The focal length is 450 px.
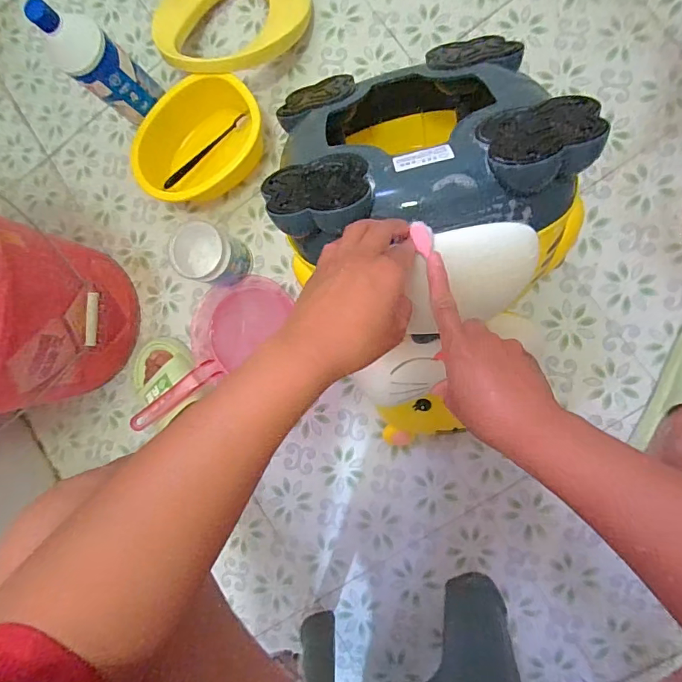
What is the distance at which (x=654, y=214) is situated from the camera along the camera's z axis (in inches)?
25.26

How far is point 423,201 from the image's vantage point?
1.211ft

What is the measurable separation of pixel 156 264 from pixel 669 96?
826 mm

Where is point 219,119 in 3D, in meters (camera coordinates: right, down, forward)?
(-0.198, -0.360, 0.709)

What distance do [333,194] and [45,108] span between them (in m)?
0.723

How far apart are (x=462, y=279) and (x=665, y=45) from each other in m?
0.565

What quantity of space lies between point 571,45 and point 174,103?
0.606 m

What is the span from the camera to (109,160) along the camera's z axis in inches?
30.50

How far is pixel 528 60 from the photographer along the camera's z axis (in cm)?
66.3

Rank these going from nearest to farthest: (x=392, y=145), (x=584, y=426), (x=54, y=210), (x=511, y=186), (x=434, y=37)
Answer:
1. (x=584, y=426)
2. (x=511, y=186)
3. (x=392, y=145)
4. (x=434, y=37)
5. (x=54, y=210)

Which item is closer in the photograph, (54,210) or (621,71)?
(621,71)

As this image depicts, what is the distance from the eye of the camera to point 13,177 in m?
0.772

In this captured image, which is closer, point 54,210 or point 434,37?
point 434,37

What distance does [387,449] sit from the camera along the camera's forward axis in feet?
2.297

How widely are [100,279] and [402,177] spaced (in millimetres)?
486

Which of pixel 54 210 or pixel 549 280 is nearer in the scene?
pixel 549 280

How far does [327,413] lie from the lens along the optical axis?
2.312 feet

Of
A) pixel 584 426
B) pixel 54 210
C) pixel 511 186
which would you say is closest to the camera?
pixel 584 426

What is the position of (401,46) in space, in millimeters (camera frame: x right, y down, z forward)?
(96, -471, 701)

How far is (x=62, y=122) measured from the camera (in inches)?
30.65

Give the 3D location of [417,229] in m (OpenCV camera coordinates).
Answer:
(0.062, -0.092, 0.364)

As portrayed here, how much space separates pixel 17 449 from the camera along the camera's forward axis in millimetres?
718

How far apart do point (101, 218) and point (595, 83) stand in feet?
2.696
